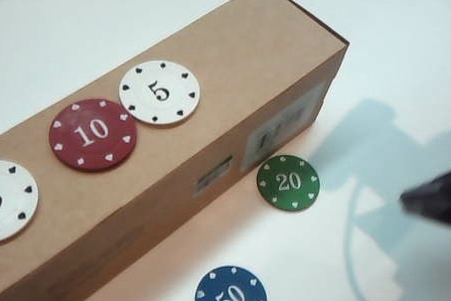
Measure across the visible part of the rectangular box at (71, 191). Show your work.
True span ~ 8.9 cm
Edges: (19, 124), (129, 265)
Apparent span = sqrt((129 - 19)**2 + (265 - 124)**2) = 179 px
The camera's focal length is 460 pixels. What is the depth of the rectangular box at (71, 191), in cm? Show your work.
Distance = focal length * true span / apparent span = 460 * 8.9 / 179 = 22.9 cm
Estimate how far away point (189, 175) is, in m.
0.217
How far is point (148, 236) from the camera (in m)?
0.236
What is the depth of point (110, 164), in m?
0.198
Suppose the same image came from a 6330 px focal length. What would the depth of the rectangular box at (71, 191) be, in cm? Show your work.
Distance = focal length * true span / apparent span = 6330 * 8.9 / 179 = 314.7 cm
